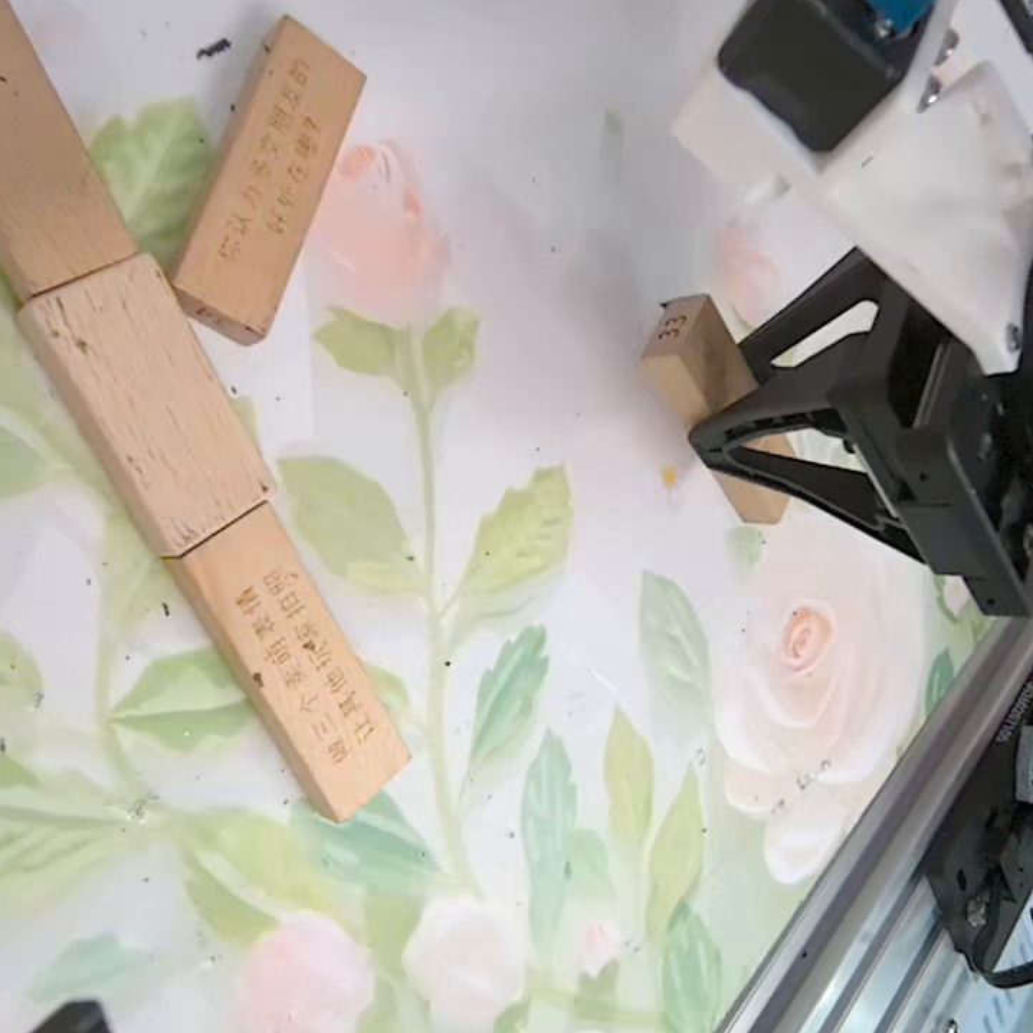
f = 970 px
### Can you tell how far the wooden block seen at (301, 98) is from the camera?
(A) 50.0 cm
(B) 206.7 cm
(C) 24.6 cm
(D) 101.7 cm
(C) 24.6 cm

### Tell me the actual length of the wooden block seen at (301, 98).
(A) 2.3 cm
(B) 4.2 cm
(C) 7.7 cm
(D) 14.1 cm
(C) 7.7 cm

